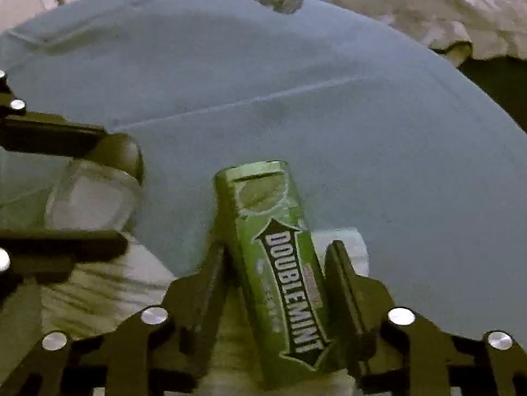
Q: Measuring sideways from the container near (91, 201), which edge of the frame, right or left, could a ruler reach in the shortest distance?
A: left
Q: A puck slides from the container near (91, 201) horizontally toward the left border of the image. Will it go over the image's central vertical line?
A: no
